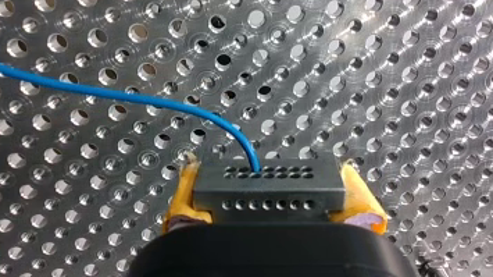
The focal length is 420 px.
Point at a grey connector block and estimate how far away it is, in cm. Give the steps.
Position in the image: (289, 194)
Edge pixels: (193, 192), (343, 188)
Apparent size = sqrt((343 - 193)^2 + (192 - 188)^2) = 150 px
True size: about 4.0 cm
Depth = focal length * true size / apparent size = 420 * 4.0 / 150 = 11.2 cm
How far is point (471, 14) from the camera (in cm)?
22.2
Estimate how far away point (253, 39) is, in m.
0.216
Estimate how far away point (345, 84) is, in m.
0.230
